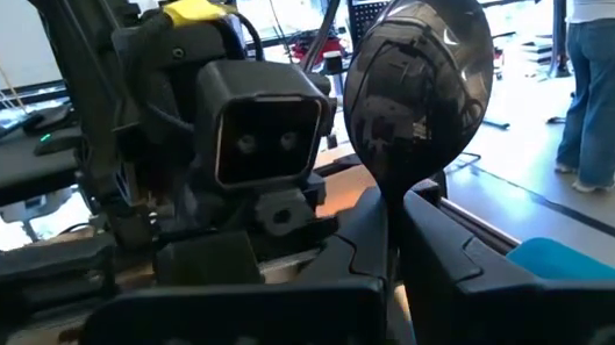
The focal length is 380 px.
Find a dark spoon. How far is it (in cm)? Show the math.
Location: (421, 69)
Endpoints: (355, 147), (485, 18)
Size in the image = √((485 - 355)² + (147 - 18)²) = 183 px
True size ≈ 4.7 cm
Depth = focal length · true size / size in the image = 380 · 4.7 / 183 = 9.8 cm
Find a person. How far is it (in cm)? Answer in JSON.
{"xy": [600, 58], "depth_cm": 174.5}
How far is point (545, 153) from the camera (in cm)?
255.2
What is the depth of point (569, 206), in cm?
196.2
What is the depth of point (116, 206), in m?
0.486
